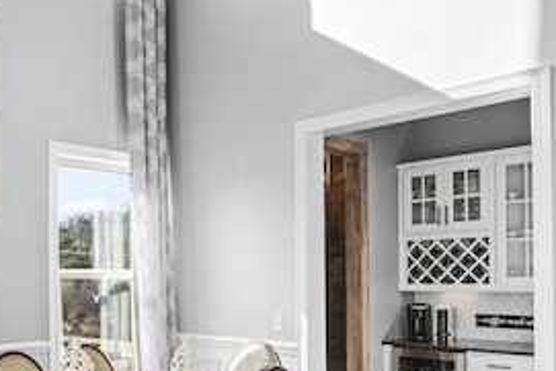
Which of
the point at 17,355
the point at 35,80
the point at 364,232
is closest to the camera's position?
the point at 17,355

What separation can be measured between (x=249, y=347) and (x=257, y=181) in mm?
1321

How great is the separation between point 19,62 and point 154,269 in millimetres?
1678

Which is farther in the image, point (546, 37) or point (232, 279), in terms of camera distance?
point (232, 279)

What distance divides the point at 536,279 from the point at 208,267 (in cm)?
222

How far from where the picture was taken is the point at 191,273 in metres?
5.13

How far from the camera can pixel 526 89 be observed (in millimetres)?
3827

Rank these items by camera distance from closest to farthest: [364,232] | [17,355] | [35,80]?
1. [17,355]
2. [35,80]
3. [364,232]

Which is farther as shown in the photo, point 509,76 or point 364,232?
point 364,232

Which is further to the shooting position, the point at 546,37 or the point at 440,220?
the point at 440,220

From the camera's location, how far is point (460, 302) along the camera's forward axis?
5.56m

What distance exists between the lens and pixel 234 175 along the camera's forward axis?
4970mm

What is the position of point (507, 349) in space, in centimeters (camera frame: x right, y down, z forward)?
(148, 109, 494)

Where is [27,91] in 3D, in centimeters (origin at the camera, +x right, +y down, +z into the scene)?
(-162, -62, 448)

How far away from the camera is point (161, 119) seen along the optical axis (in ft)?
17.0

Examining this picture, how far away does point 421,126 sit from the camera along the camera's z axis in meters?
5.82

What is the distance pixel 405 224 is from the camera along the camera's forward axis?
5639 millimetres

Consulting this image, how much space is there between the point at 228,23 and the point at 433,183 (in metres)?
1.91

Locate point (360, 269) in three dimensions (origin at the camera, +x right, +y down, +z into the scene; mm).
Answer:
(578, 621, 5329)

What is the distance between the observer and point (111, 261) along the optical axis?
4.99 metres

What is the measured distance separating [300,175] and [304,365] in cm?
121

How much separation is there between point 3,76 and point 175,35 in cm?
151

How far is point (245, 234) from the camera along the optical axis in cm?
489
